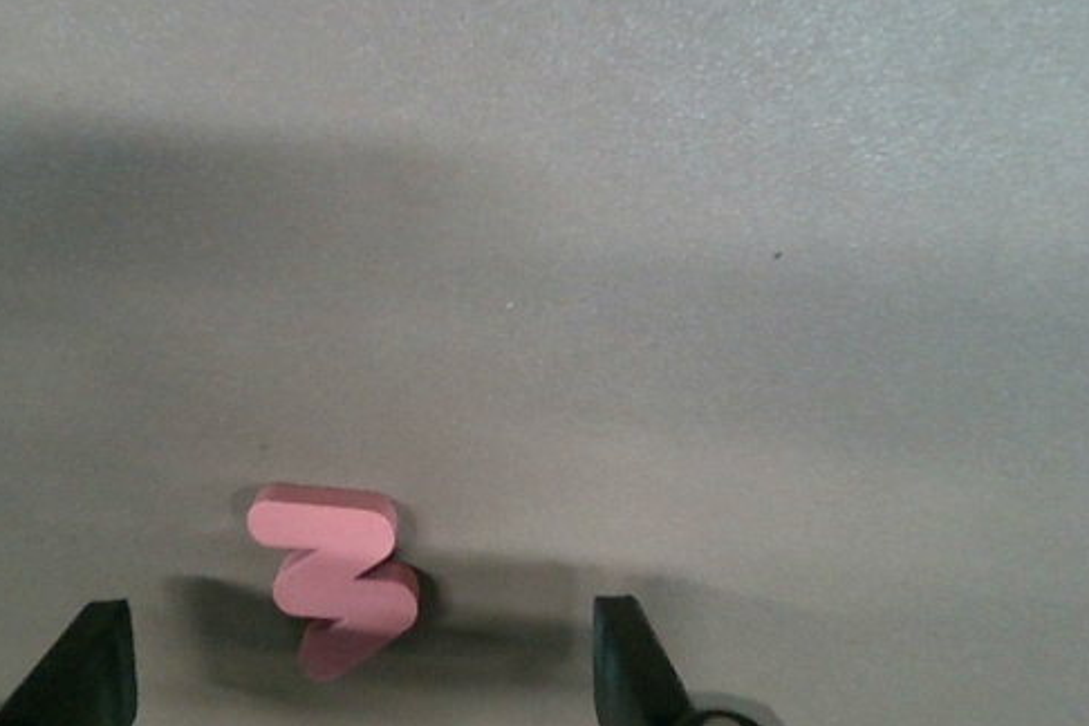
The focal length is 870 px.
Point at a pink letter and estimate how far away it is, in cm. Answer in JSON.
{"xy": [339, 532], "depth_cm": 15.0}
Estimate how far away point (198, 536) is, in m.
0.159
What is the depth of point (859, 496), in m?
0.152
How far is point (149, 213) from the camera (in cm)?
14.8
